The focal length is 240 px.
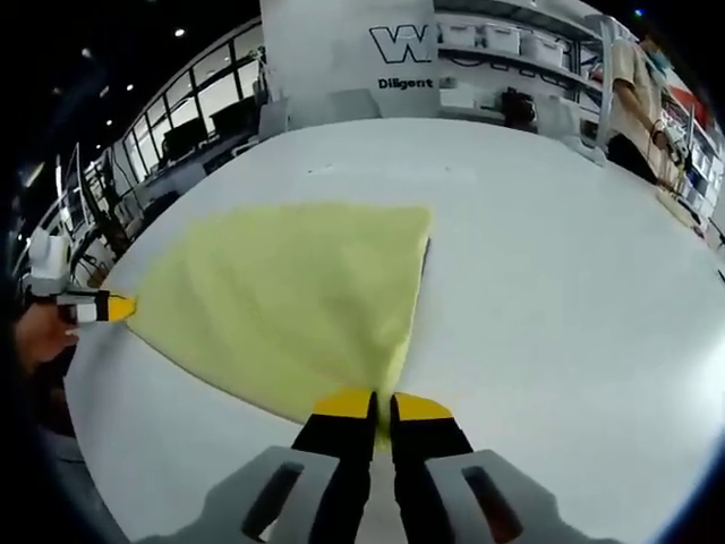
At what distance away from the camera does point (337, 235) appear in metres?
0.207

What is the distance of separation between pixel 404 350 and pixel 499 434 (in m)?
0.074

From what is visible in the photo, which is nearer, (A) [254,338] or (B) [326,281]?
(A) [254,338]

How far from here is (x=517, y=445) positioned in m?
0.090

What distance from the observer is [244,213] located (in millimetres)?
273

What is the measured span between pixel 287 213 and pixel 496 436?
0.278 meters

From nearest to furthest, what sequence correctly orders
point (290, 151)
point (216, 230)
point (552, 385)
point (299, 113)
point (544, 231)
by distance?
point (552, 385), point (544, 231), point (216, 230), point (290, 151), point (299, 113)

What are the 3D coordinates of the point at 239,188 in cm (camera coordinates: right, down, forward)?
(-27.4, -18.9, 39.2)

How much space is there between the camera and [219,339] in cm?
14.5

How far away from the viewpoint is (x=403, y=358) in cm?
13.0

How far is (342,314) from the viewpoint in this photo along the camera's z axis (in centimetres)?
15.1

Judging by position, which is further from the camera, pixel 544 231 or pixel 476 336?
pixel 544 231

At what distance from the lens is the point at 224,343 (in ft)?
0.468

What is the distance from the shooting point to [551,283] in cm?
16.1

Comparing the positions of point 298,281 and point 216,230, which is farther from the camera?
point 216,230

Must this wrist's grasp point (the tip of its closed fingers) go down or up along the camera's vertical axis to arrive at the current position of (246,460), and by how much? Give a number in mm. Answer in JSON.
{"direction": "down", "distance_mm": 49}

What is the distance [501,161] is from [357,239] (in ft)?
1.144

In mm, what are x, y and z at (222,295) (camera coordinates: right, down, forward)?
(-132, 10, 174)

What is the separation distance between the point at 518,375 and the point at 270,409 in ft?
0.494

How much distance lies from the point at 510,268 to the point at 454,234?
0.063 meters

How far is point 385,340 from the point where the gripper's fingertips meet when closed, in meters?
0.024

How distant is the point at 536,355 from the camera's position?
12.4cm

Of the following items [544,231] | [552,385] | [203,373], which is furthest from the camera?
[544,231]

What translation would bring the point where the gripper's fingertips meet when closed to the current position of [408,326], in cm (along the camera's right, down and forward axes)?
(0.8, -2.9, 1.3)

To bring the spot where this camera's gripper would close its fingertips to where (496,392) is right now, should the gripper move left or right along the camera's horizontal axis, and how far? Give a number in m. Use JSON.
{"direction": "right", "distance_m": 0.057}

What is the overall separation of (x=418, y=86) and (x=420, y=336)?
257.2 cm

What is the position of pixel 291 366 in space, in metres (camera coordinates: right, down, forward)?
(-0.051, 0.050, 0.131)
